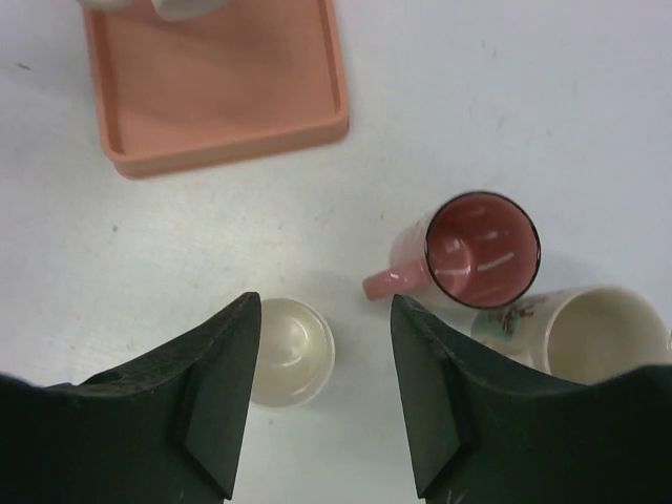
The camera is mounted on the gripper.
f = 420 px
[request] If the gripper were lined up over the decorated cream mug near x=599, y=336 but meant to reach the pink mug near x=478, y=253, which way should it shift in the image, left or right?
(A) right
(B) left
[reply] (B)
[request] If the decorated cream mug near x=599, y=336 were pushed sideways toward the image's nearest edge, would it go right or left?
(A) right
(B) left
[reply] (A)
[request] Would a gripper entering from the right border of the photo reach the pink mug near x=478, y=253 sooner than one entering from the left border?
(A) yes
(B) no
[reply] (A)
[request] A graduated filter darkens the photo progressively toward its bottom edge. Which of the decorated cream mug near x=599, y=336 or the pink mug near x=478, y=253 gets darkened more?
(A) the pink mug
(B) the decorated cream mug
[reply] (B)
